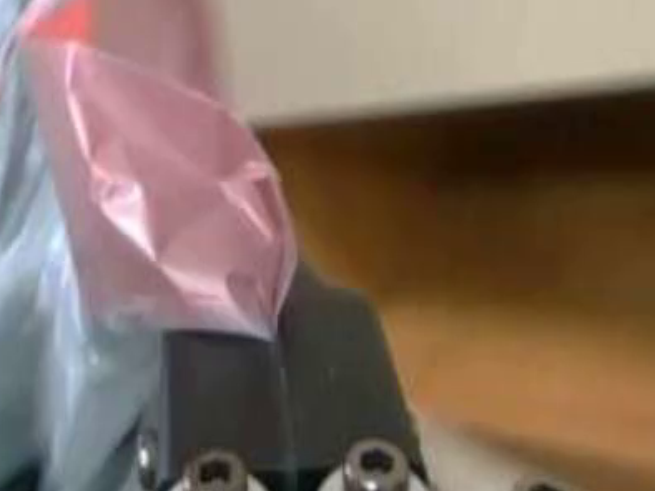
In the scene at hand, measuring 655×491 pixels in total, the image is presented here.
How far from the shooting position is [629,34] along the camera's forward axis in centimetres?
37.8

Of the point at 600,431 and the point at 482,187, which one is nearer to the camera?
the point at 600,431

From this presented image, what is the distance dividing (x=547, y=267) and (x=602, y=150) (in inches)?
4.02

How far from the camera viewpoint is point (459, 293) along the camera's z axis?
0.666 metres

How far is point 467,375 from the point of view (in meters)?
0.617

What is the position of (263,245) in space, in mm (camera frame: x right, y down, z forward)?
(-11, 0, 140)

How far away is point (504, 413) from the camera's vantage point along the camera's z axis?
23.03 inches

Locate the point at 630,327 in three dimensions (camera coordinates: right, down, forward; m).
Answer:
(0.199, 0.040, 0.581)

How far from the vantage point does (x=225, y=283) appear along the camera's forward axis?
13.4 centimetres

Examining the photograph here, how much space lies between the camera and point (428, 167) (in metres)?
0.748

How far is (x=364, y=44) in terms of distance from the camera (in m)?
0.445

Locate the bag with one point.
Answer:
(148,180)

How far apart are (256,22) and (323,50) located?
4.2 cm

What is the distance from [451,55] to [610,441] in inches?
9.03

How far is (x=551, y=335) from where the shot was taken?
60.5 centimetres

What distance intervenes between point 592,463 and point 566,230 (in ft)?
0.502
